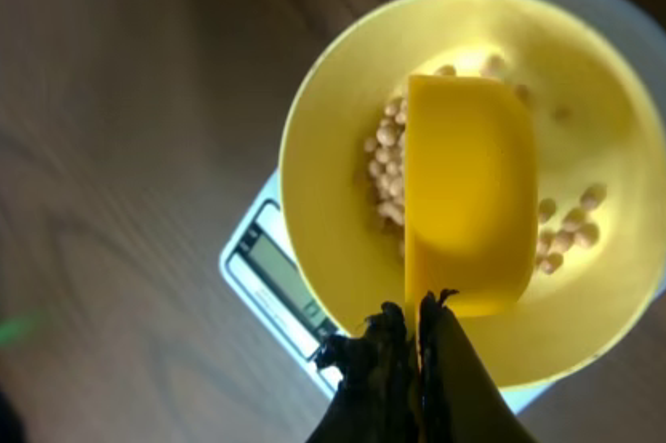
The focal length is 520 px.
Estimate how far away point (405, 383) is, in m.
0.072
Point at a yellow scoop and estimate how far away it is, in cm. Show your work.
Location: (471, 154)
Edges: (470, 77), (470, 315)
Span in pixels = 315 - 77 = 238 px
Real span ≈ 5.4 cm
Depth = focal length · real span / span in pixels = 520 · 5.4 / 238 = 11.8 cm
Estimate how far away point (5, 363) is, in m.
0.382
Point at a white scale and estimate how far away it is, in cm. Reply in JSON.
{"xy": [258, 256], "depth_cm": 26.3}
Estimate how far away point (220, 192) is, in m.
0.289
